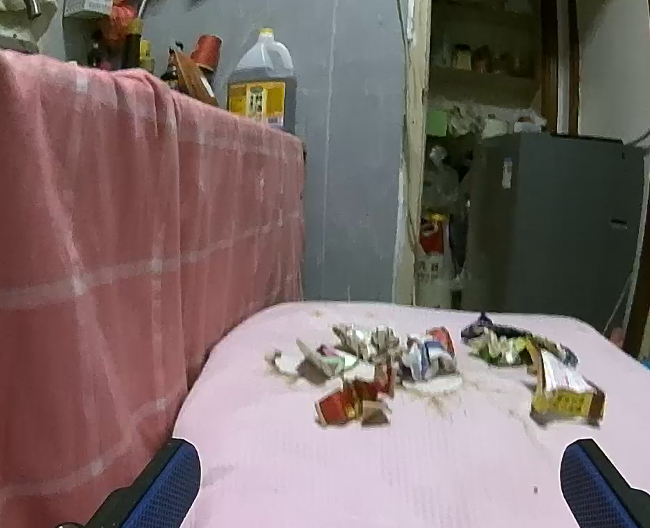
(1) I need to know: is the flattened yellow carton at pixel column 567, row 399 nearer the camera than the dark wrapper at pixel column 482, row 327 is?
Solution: yes
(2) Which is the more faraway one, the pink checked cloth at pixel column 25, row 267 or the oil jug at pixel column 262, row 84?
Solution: oil jug
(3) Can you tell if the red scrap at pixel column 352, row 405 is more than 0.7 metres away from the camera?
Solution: no
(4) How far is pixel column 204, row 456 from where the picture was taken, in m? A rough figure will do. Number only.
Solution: 0.26
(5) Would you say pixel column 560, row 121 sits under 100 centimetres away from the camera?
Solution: no
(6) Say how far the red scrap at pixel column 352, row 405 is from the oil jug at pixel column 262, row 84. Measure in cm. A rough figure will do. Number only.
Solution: 71
